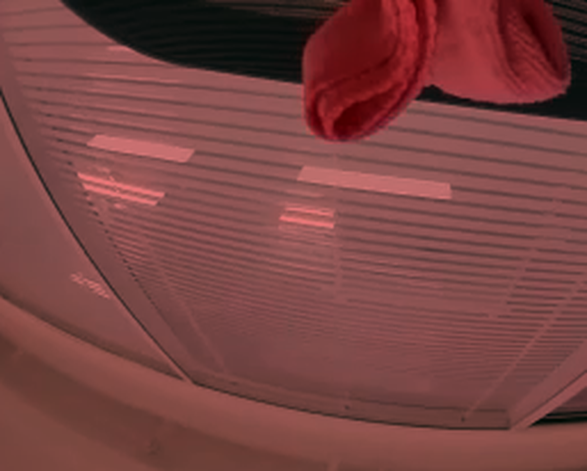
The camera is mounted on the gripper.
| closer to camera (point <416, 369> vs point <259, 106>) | point <259, 106> |
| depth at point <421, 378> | 0.859 m |
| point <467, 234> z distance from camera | 0.425 m |
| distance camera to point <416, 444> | 1.226 m |
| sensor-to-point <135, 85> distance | 0.400 m |
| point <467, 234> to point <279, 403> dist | 1.001 m |
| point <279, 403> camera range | 1.196 m |
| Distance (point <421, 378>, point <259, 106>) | 0.801 m |
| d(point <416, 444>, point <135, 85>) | 1.436 m |
